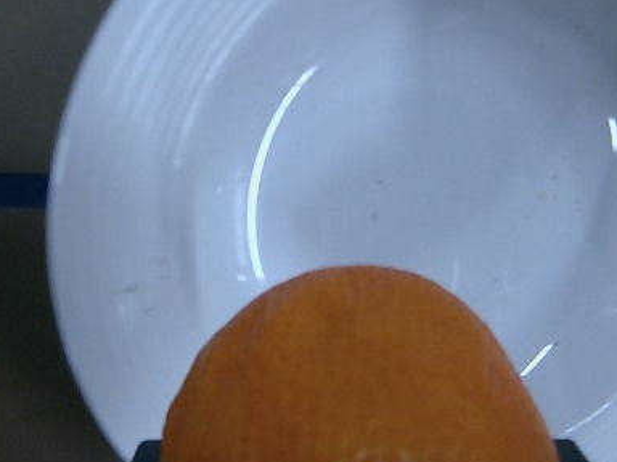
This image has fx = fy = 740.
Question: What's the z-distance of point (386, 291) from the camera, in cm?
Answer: Maybe 13.5 cm.

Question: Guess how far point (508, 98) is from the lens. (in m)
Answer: 0.211 m.

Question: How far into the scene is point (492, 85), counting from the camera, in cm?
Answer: Approximately 20.9 cm.

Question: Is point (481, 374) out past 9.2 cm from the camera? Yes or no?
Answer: yes

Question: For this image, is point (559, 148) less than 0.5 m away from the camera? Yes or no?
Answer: yes

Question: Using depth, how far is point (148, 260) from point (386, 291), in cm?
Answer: Around 7.8 cm, point to point.

